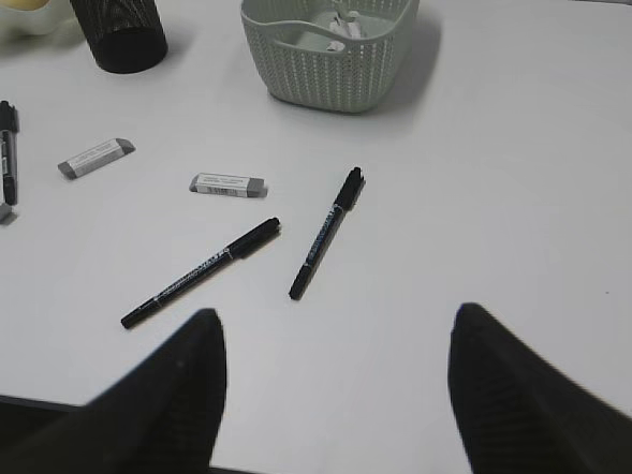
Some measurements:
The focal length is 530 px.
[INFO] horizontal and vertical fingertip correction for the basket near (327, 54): left: 0.1 inches, up: 1.2 inches
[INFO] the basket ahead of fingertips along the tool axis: 14.9 inches
